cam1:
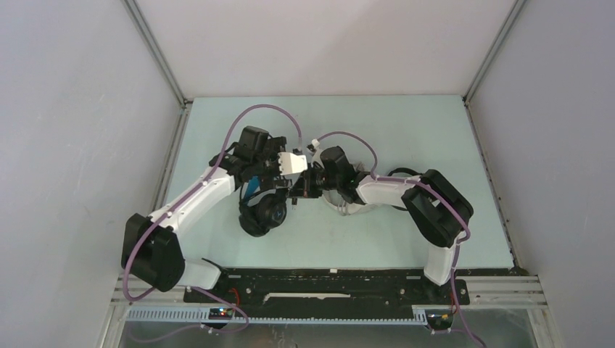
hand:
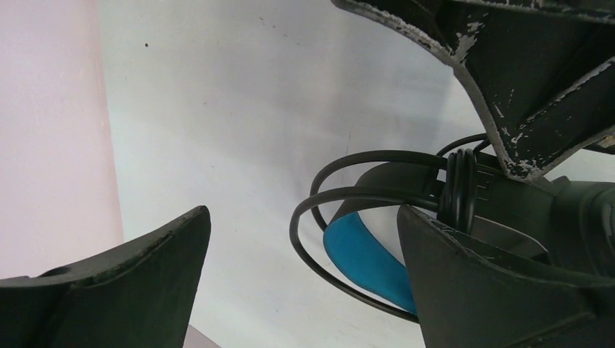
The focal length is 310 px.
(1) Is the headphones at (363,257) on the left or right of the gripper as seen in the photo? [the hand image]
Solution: right
